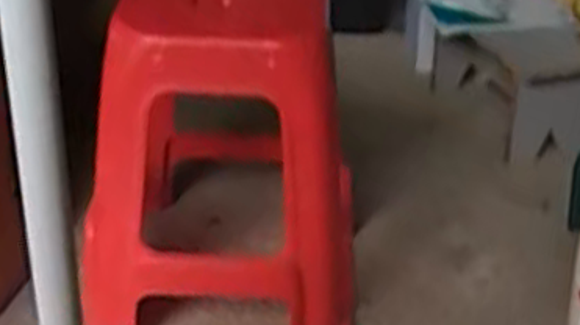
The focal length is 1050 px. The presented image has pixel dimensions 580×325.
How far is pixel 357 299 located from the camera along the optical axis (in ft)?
4.931

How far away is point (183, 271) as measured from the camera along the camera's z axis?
137.6 cm

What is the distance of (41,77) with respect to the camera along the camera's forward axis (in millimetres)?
835

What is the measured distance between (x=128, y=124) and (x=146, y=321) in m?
0.315

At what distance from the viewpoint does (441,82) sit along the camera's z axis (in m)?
2.192

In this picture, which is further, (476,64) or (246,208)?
(476,64)

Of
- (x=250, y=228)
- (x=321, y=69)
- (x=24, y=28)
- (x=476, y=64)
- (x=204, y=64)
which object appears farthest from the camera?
(x=476, y=64)

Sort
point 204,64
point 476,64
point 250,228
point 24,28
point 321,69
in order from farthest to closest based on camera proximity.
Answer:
point 476,64 > point 250,228 > point 321,69 > point 204,64 > point 24,28

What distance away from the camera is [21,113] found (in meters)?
0.850

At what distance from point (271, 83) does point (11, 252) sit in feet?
1.649

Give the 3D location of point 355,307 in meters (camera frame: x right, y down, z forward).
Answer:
(0.094, 0.206, 1.505)

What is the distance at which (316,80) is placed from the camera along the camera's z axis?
4.604 ft

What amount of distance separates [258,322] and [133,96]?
367 millimetres

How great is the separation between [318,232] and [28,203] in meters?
0.600

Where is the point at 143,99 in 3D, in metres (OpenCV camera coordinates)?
(-0.183, -0.079, 1.334)

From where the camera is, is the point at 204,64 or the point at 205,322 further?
the point at 205,322

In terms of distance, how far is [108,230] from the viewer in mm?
1439

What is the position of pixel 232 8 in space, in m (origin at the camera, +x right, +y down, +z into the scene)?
(-0.078, -0.208, 1.427)

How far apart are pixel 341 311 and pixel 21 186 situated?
688 millimetres

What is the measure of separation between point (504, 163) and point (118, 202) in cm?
66.6

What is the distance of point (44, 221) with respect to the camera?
895 mm

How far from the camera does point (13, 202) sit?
89.4 centimetres
